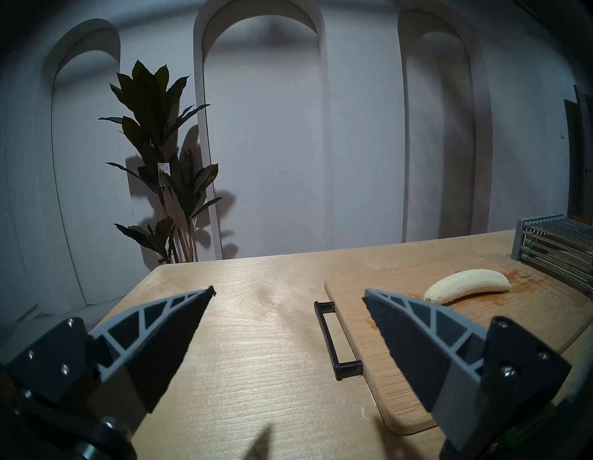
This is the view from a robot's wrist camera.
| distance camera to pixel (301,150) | 61.3 inches. |
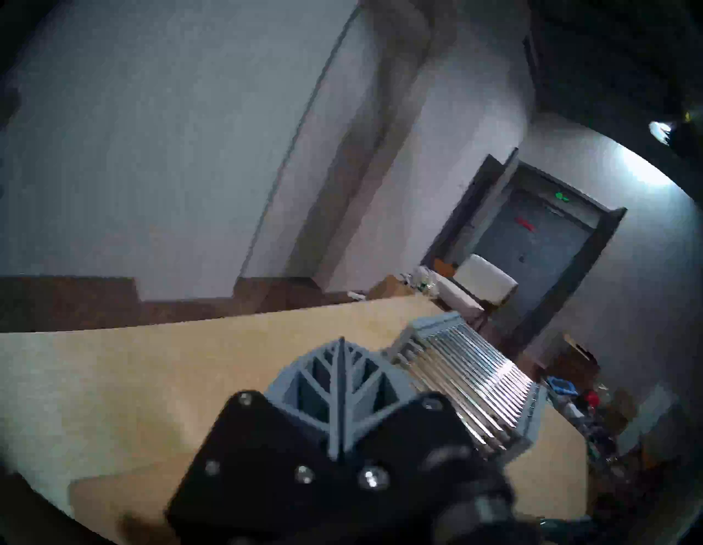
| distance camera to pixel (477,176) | 129.3 inches. |
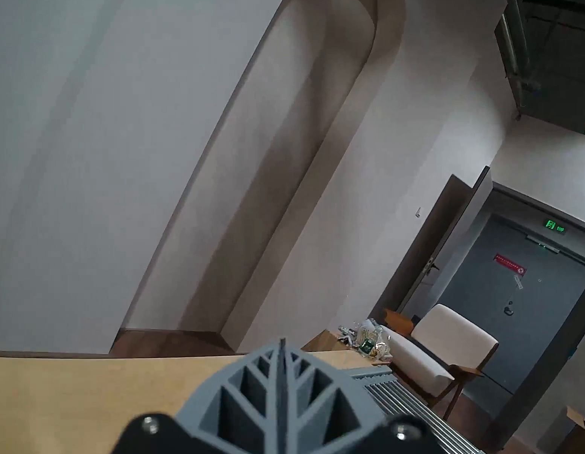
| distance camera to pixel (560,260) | 196.0 inches. |
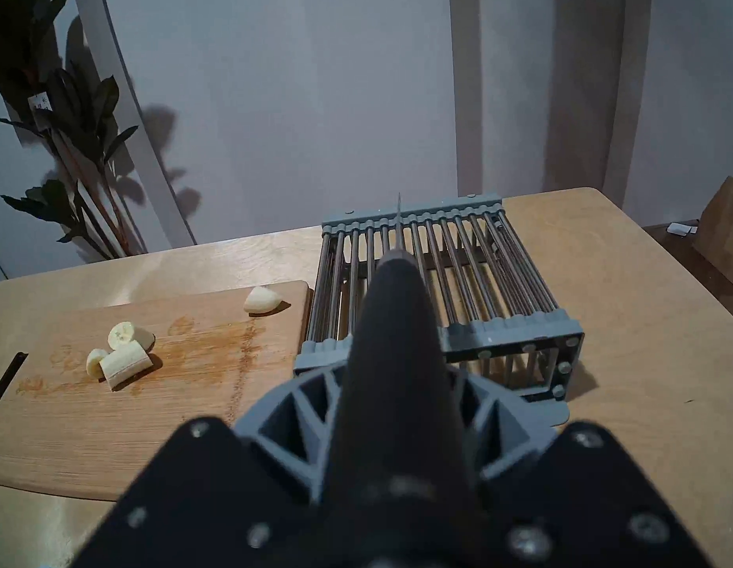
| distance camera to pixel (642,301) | 15.2 inches. |
